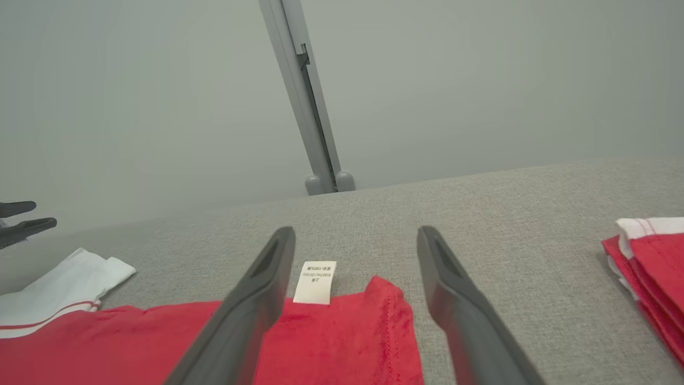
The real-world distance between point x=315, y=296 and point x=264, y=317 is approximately 5.0 in.
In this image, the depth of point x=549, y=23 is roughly 19.3 in.
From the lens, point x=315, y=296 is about 7.8 in away.
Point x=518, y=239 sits 8.8 in from the camera.
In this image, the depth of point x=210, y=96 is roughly 24.5 in.
